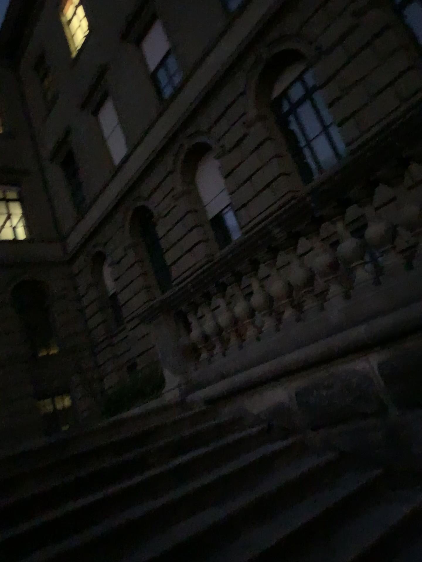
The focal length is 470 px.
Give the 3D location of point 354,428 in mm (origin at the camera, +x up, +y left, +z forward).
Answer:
(-1086, -1021, 3307)

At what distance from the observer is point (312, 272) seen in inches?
150

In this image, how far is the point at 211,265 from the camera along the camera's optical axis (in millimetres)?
4609

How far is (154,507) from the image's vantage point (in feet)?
9.31

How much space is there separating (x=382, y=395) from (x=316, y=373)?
57 centimetres

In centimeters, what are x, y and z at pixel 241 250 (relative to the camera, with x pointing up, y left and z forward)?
(23, -29, 425)

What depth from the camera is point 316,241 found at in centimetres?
372

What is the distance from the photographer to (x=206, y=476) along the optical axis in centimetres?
315

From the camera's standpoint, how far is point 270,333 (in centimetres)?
416

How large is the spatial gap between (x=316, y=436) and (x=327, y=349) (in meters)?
0.69

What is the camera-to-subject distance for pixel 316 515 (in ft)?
8.93

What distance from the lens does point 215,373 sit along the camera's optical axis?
183 inches

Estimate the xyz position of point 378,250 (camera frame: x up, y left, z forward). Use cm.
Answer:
(18, -119, 331)

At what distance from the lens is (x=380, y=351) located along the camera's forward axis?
10.3 feet
